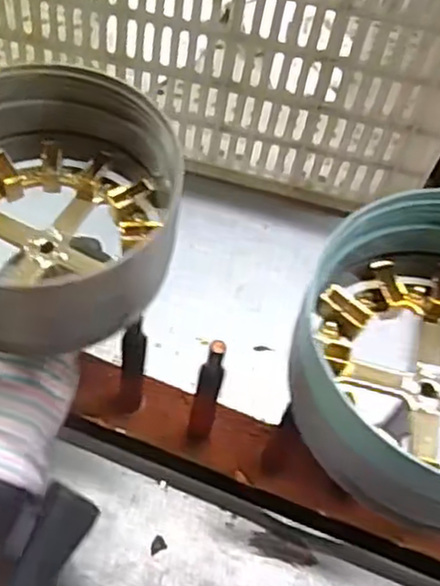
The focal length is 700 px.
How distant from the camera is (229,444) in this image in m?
0.497

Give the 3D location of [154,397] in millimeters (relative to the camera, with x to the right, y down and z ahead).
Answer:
(-48, 74, 504)

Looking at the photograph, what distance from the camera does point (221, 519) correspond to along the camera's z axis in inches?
19.52

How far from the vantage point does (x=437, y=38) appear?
49.5 cm

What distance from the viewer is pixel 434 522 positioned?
30.2 cm

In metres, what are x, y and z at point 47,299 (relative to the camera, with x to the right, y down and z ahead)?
(-0.081, 0.003, 0.322)

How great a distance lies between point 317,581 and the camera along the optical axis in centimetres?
48.6

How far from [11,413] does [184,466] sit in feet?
0.558

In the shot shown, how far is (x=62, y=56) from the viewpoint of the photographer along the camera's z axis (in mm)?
583

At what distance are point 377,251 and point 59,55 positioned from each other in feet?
1.181

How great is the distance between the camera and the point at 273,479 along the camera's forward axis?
1.612 feet

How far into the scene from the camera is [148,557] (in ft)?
1.550

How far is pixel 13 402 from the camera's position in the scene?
359 mm

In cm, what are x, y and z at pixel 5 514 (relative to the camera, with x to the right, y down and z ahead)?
(-10.8, 11.0, 35.1)
